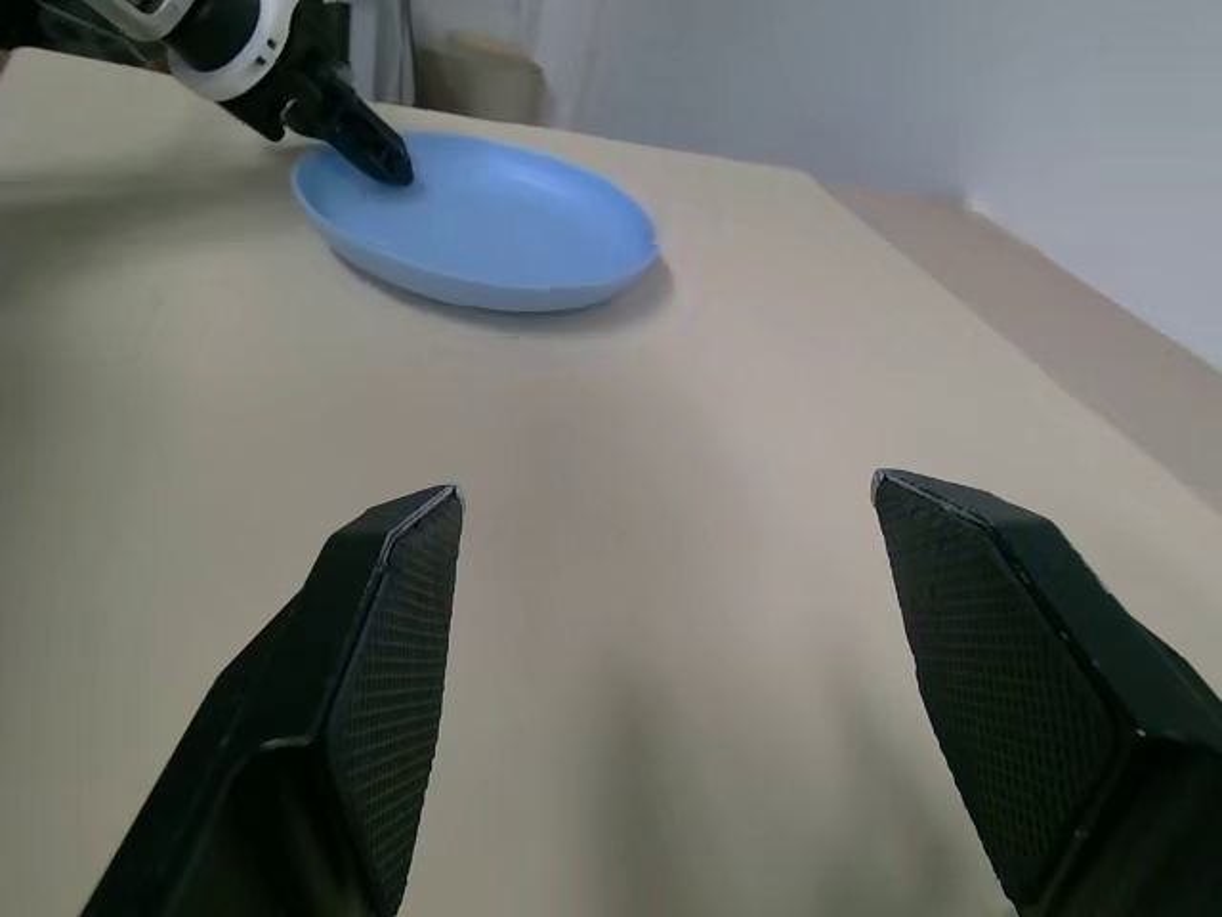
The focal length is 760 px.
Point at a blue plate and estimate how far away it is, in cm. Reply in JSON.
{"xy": [558, 218], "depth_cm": 42.4}
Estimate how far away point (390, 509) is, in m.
0.085
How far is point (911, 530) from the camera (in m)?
0.091
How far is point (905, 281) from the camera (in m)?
0.498
